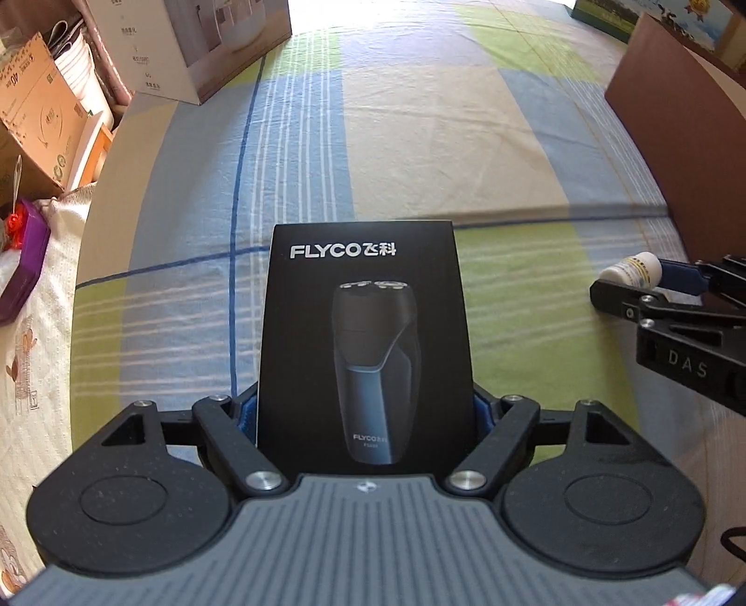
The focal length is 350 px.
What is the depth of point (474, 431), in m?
0.111
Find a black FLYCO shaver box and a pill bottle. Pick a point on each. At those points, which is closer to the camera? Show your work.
Black FLYCO shaver box: pixel (366, 345), depth ≈ 12.1 cm
Pill bottle: pixel (631, 270), depth ≈ 15.8 cm
Compare the depths: 12.1 < 15.8
Closer: black FLYCO shaver box
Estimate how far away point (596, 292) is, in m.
0.171
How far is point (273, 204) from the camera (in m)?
0.197
